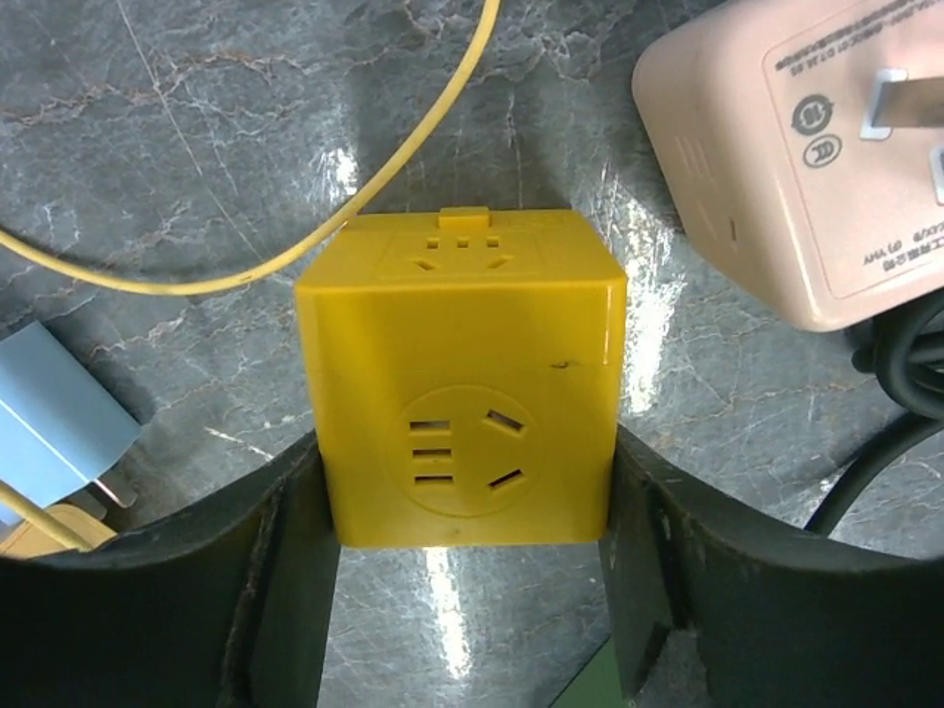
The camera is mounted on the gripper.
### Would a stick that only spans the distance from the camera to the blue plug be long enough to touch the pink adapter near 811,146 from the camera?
Yes

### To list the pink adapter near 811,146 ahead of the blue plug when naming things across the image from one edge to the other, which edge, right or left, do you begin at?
Right

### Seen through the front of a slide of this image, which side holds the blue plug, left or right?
Left

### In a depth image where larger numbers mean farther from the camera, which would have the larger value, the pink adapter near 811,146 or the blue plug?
The blue plug

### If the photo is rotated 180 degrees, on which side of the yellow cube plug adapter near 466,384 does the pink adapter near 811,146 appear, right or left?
Left

